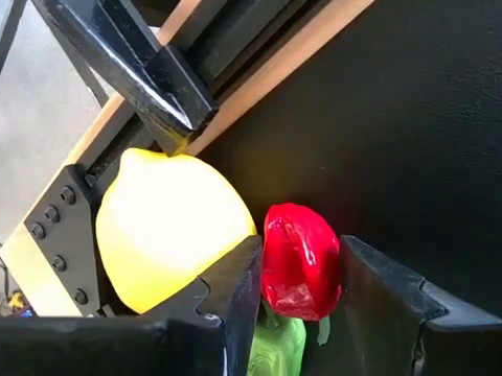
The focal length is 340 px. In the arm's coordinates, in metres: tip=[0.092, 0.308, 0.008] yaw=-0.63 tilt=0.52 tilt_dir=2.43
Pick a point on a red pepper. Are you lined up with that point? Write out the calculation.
Red pepper: pixel (300, 265)
Spot straight below the gripper: (303, 250)
Gap right in the image: about 0.001 m
Gap up in the image: about -0.004 m
Image right, in the arm's axes = (cos(yaw), sin(yaw)) = (cos(-0.63), sin(-0.63)) = (0.808, -0.589)
Image up, in the arm's axes = (-sin(yaw), cos(yaw)) = (0.589, 0.808)
Move = gap right * image right + gap up * image up = 0.001 * (0.808, -0.589) + (-0.004) * (0.589, 0.808) = (-0.002, -0.004) m
New position = tip + move = (0.092, 0.308) + (-0.002, -0.004) = (0.090, 0.304) m
Length of the move = sqrt((-0.002)^2 + (-0.004)^2) = 0.004 m
Lined up (within 0.02 m)? 0.004 < 0.02, so yes
